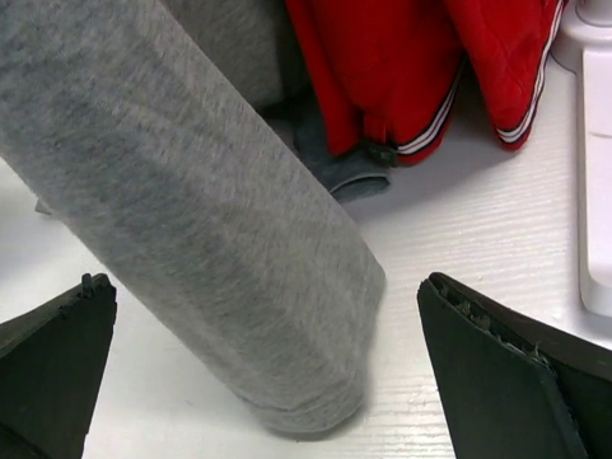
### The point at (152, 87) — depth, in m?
Roughly 0.102 meters from the viewpoint.

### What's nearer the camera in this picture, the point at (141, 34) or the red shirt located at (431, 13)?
The point at (141, 34) is closest.

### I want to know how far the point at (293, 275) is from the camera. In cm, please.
Close to 17.6 centimeters.

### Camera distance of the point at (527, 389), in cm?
Roughly 9.1 centimeters from the viewpoint.

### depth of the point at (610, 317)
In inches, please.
Close to 9.2 inches.

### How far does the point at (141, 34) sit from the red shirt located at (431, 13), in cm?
Just about 13.9 centimeters.

